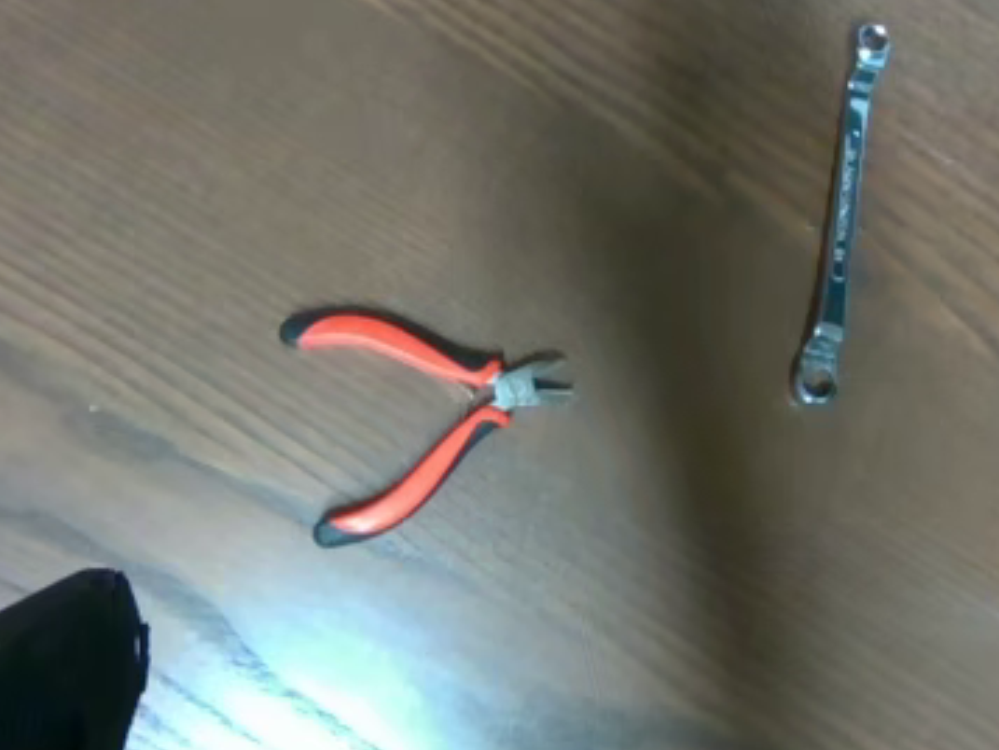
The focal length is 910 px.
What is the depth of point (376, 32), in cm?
37.2
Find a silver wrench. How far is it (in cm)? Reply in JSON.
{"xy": [815, 365], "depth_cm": 37.0}
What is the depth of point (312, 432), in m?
0.34
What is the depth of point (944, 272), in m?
0.39
